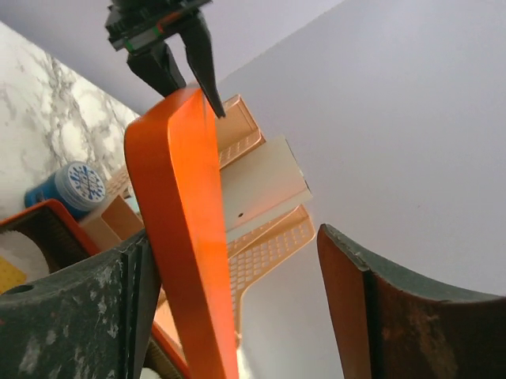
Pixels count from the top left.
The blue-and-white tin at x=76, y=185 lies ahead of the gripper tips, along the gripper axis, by 169 mm.
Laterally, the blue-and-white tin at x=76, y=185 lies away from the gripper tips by 212 mm left.
